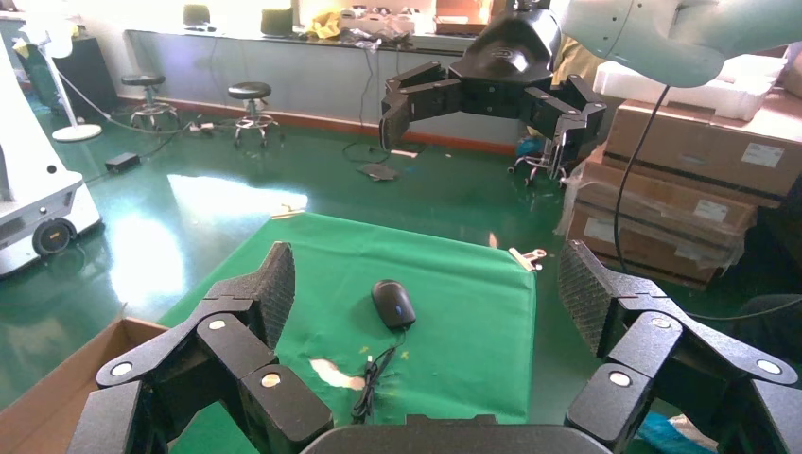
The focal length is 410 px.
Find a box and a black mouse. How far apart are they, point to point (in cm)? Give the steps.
Box: at (52, 401), depth: about 51.2 cm
Black mouse: at (393, 304), depth: about 68.1 cm
Difference in the image plane: about 43.5 cm
Depth difference = 68.1 - 51.2 = 16.9 cm
Total distance = sqrt(difference in the image plane^2 + depth difference^2) = sqrt(43.5^2 + 16.9^2) = 46.7 cm
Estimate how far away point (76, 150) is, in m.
3.05
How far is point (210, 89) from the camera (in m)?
3.76
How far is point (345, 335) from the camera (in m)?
0.66
